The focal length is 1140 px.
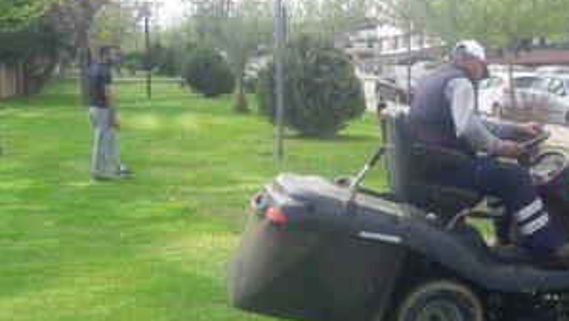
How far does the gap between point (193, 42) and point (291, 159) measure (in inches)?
1445

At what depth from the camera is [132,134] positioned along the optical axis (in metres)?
23.2

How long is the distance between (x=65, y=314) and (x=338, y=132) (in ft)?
51.2

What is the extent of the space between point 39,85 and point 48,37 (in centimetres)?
495

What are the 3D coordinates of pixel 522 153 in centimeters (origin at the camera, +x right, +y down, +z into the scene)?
(127, -4, 602)

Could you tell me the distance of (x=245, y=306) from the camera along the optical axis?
5923 mm

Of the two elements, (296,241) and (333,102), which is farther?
(333,102)

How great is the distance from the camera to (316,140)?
2164 cm

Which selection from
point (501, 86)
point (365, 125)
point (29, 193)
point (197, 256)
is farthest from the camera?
point (501, 86)

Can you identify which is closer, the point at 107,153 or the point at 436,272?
the point at 436,272

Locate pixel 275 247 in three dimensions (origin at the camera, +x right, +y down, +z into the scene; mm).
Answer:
(-42, 440, 5806)

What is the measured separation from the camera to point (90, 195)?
13778 mm

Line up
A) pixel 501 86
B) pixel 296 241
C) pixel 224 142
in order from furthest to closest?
pixel 501 86 → pixel 224 142 → pixel 296 241

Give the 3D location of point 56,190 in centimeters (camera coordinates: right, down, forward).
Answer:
(-277, 37, 1431)

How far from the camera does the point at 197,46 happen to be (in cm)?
4553

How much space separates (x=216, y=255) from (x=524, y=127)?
3976 mm

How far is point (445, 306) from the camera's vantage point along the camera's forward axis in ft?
19.5

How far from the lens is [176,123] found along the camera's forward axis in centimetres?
2665

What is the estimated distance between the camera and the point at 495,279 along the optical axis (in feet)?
19.3

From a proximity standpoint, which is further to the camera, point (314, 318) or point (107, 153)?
point (107, 153)

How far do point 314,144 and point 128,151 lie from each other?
11.1 feet

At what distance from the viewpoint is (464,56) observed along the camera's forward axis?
20.2 ft

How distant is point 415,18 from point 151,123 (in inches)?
778
